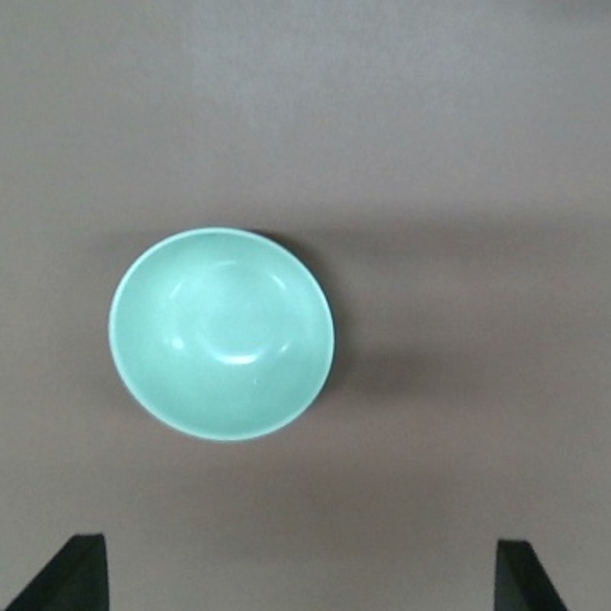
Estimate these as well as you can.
Q: From where this photo was taken, how far away is the green bowl at column 219, row 326? A rough figure will do.
A: 442 mm
Q: I need the width of the green bowl at column 219, row 326. A rough figure will do.
A: 137 mm
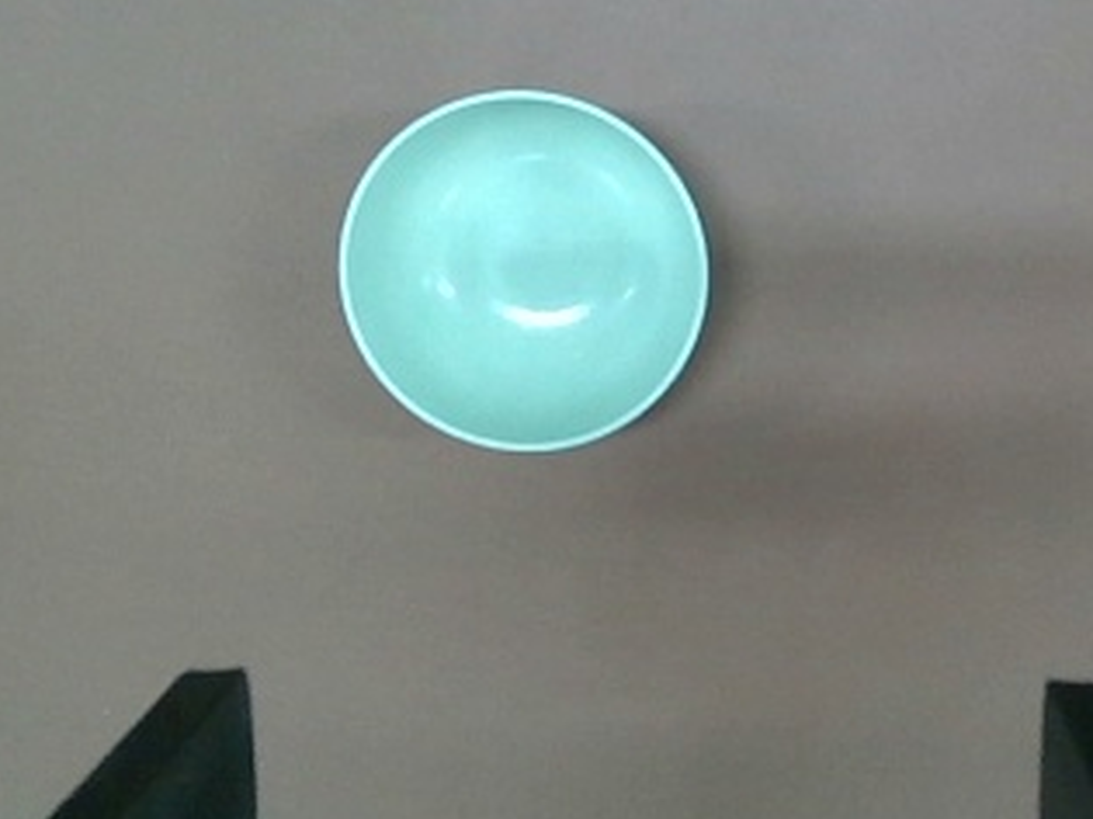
Q: From where this photo was taken, how far away is the green bowl at column 518, row 248? A rough figure will do.
A: 536 mm
